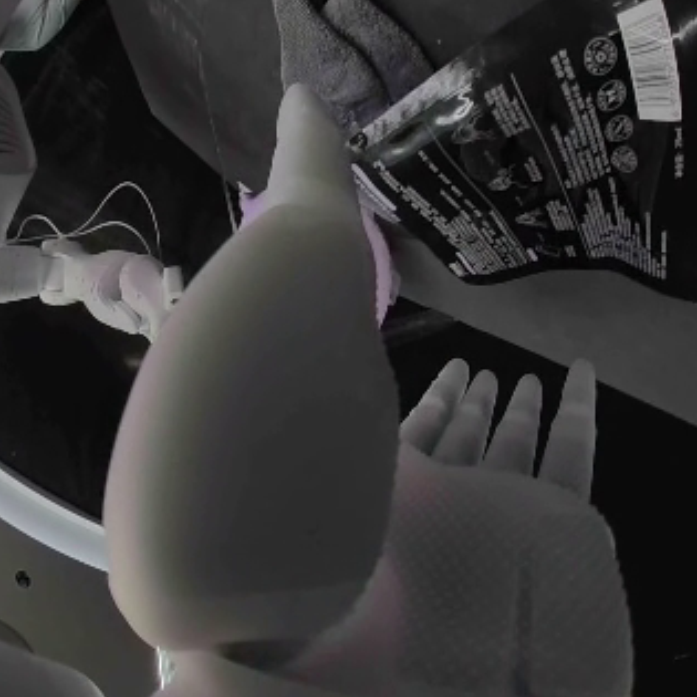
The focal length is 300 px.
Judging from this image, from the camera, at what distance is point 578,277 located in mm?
183

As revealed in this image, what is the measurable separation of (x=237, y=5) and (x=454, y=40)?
161 mm

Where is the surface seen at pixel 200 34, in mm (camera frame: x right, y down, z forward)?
(-143, -228, 195)

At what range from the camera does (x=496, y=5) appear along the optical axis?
0.078 meters

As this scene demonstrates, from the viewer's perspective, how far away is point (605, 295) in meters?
0.176

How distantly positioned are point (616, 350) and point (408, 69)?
0.877 ft

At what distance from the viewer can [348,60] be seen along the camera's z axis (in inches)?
4.81

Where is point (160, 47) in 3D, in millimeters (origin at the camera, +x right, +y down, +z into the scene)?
(-237, -284, 247)

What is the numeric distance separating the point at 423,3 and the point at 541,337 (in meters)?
0.295

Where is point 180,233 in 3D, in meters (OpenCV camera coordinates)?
(-0.693, -0.358, 1.078)

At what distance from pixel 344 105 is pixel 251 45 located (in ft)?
0.384

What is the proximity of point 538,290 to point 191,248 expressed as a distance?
4.091ft

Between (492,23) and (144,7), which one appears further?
(144,7)

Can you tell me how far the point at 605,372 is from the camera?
9.99 inches

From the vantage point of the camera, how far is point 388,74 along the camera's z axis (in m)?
0.128

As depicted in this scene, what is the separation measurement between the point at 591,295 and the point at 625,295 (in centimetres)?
2.8

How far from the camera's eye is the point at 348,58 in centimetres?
12.1

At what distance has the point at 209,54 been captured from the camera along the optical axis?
21.7 cm

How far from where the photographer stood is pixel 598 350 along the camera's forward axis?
0.233 metres
